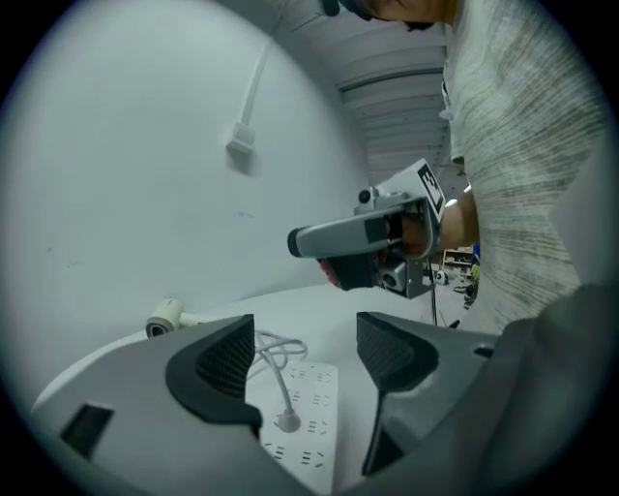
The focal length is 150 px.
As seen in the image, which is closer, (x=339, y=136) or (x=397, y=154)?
(x=339, y=136)

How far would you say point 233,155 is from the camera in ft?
1.37

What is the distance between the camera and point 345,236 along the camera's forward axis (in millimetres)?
110

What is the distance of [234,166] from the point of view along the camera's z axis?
0.43 m

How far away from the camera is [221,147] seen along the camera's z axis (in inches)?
14.98

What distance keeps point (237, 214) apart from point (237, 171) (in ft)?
0.49

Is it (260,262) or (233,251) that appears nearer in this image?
(233,251)

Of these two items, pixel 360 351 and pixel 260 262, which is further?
pixel 260 262

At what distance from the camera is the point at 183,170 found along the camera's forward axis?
0.996 feet

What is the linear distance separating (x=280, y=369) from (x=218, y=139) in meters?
0.64

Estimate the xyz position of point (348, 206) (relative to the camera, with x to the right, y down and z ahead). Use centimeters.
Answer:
(36.5, -37.3, 131.5)

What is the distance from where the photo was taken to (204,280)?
384mm

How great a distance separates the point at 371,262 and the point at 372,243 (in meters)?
0.05

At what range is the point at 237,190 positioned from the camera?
45.1 cm

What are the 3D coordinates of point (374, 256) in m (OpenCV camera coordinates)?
(0.073, 0.011, 0.156)

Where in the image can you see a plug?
(286,421)

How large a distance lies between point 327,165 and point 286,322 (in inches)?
38.41

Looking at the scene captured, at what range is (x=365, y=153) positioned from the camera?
1.77 metres
